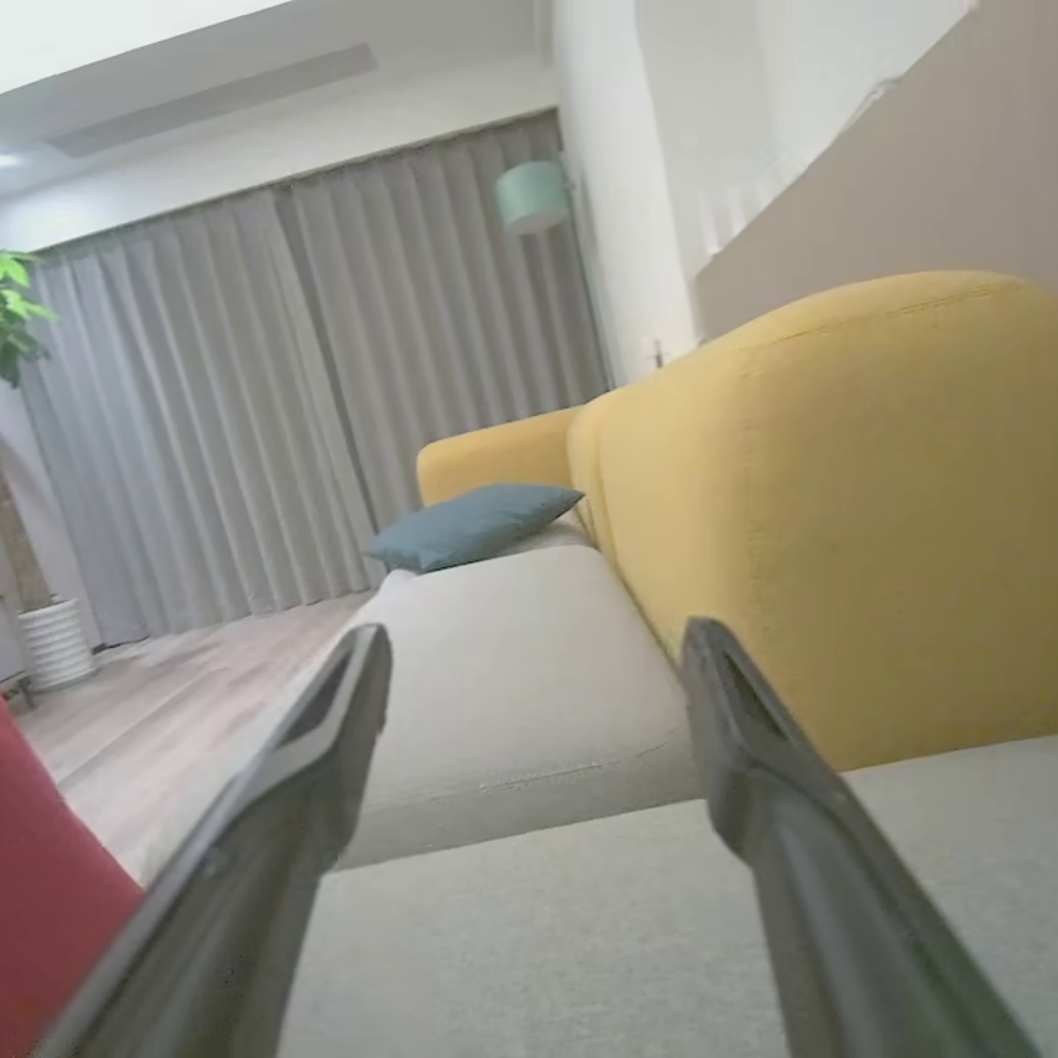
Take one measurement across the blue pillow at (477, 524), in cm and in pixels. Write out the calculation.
Real size ≈ 52.4 cm
Endpoints: (380, 560), (573, 490)
Size in the image = sqrt((573 - 380)^2 + (560 - 490)^2) = 205 px
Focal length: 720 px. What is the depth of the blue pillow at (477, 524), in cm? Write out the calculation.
Depth = focal length * real size / size in the image = 720 * 52.4 / 205 = 184.0 cm
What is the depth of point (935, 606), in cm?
52.5
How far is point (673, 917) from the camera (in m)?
0.35
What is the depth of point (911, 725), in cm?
54.5
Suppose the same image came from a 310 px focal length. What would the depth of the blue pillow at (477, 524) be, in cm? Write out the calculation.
Depth = focal length * real size / size in the image = 310 * 52.4 / 205 = 79.2 cm
